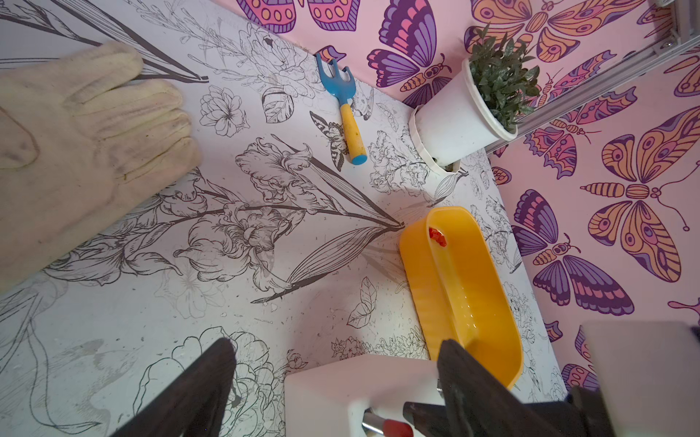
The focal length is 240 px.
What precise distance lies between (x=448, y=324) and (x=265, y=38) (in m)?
0.462

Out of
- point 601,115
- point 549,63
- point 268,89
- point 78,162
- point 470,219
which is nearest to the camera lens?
point 78,162

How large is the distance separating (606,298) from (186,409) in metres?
0.849

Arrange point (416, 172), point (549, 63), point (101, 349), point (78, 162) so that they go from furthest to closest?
point (549, 63), point (416, 172), point (78, 162), point (101, 349)

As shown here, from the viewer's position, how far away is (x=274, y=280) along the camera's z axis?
0.262 metres

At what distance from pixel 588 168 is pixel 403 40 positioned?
569 millimetres

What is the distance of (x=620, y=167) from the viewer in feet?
1.878

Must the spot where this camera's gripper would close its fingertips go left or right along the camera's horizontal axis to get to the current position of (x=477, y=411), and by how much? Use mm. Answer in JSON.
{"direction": "right", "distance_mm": 41}

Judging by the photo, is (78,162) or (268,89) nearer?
(78,162)

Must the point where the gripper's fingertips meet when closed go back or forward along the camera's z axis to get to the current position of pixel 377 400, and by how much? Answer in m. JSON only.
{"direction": "forward", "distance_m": 0.068}

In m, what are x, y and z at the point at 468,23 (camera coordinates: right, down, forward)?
(0.239, -0.327, 0.447)

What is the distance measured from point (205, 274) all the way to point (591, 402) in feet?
0.880

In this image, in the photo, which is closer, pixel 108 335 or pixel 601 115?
pixel 108 335

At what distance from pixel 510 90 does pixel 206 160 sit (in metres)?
0.483

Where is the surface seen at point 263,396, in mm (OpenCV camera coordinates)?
(-68, 155, 222)

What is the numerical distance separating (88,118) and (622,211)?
939mm

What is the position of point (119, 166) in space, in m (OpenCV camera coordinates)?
(-0.185, -0.038, 0.207)

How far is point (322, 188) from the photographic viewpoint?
342mm

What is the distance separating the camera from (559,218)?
655mm

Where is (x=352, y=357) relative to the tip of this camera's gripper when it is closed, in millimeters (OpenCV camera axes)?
(16, 101, 182)

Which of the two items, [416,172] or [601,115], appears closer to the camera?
[416,172]

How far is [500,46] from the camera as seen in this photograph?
44.5 cm

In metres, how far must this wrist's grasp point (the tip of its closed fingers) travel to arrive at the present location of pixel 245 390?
0.174

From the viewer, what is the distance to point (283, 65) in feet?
1.236

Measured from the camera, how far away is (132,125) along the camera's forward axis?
222 mm

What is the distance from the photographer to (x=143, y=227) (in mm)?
212

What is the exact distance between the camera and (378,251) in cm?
36.4
